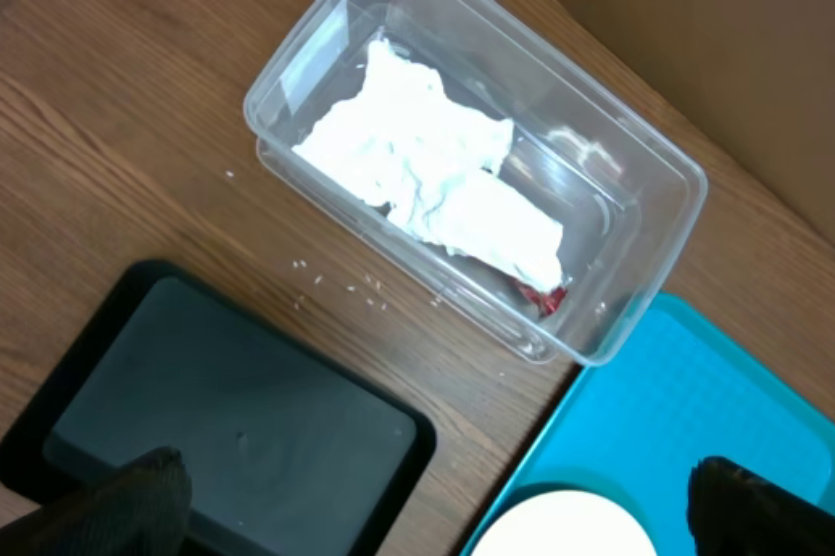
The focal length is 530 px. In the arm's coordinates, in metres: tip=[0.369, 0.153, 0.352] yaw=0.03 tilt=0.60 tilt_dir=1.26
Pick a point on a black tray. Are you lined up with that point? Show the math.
Black tray: pixel (179, 376)
Spot straight below the gripper: (347, 372)
Error right in the image ≈ -0.131 m
Error up in the image ≈ -0.002 m
Image right, in the arm's axes = (cos(yaw), sin(yaw)) = (cos(0.03), sin(0.03)) = (1.000, 0.030)
Image up, in the arm's axes = (-sin(yaw), cos(yaw)) = (-0.030, 1.000)
Move = error right * image right + error up * image up = -0.131 * (1.000, 0.030) + (-0.002) * (-0.030, 1.000) = (-0.131, -0.006) m
Goal = tip + move = (0.369, 0.153) + (-0.131, -0.006) = (0.238, 0.147) m
Distance to move = sqrt((-0.131)^2 + (-0.006)^2) = 0.131 m
Lined up (within 0.02 m)? 0.131 >= 0.02, so no
